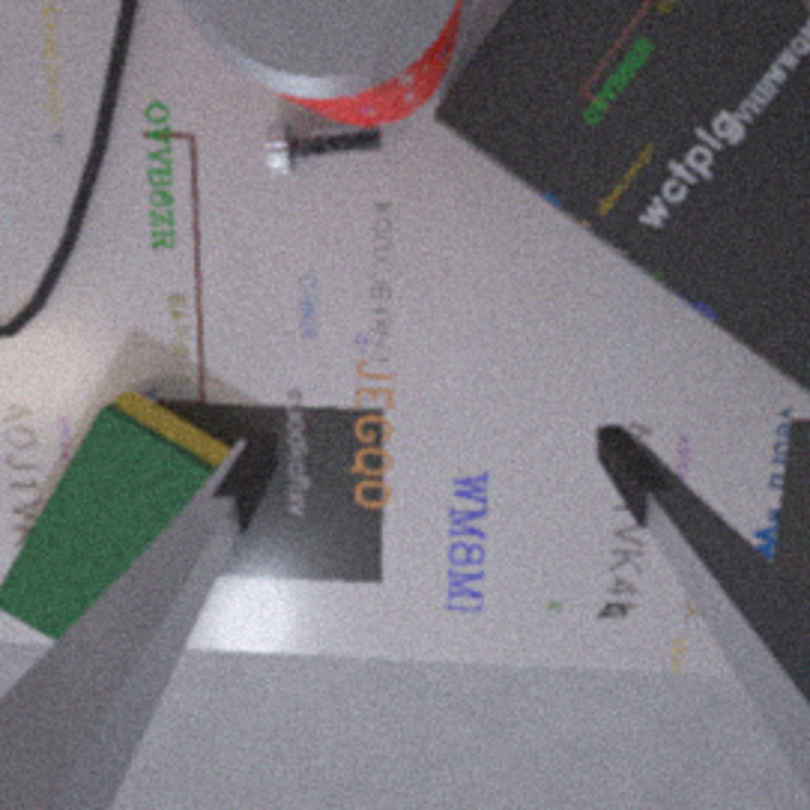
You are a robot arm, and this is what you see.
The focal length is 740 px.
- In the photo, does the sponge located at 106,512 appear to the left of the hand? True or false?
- true
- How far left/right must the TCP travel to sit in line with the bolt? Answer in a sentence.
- That's 0.04 m to the left.
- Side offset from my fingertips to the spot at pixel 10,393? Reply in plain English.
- Roughly 0.18 m to the left for the spot at pixel 10,393.
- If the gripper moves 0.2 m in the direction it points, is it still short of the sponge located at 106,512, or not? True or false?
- false
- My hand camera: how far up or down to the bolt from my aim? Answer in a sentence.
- Moving 0.07 m up aligns it.
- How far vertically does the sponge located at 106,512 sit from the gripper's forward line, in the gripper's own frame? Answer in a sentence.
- Nudge it 0.08 m down.
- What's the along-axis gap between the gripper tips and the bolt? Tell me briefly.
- 0.13 m more.
